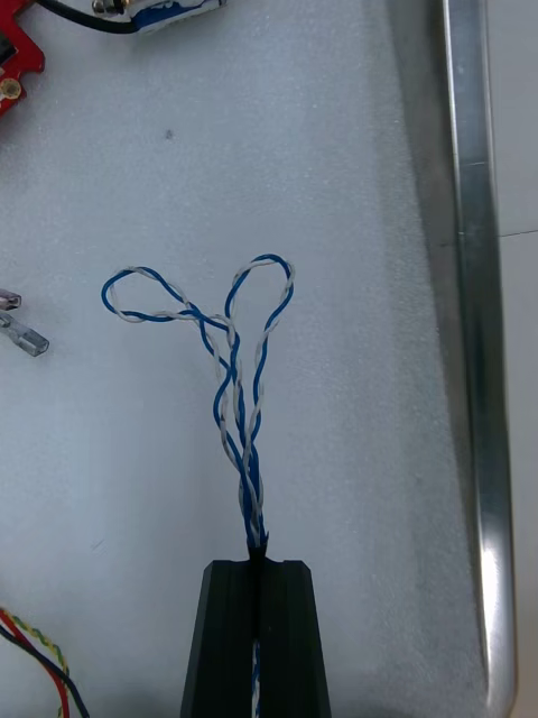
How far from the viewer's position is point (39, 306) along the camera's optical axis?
14.9 cm

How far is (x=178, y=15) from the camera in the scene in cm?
13.2

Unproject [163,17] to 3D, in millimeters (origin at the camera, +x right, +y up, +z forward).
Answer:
(-29, 103, 131)

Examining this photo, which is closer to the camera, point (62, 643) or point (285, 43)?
point (285, 43)

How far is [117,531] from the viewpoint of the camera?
161mm

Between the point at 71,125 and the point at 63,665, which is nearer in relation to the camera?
the point at 71,125

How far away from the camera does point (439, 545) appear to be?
0.544 ft

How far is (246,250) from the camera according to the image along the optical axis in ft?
0.489

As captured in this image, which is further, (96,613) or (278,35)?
(96,613)

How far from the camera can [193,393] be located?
155 mm

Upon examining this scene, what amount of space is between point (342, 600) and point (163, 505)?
7.7cm

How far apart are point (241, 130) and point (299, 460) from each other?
0.114 m

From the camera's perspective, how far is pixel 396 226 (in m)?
0.150

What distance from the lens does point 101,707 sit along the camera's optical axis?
0.168m

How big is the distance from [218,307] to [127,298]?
1.22 inches

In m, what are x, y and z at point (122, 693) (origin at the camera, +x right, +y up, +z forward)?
(-0.053, -0.129, 0.168)

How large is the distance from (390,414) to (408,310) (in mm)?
38

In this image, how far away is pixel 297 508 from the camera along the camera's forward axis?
0.162 metres

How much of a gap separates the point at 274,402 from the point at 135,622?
0.099 metres

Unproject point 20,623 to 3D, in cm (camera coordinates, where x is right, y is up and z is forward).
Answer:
(-8.9, -9.9, 16.3)

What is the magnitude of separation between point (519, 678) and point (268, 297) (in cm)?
18.6
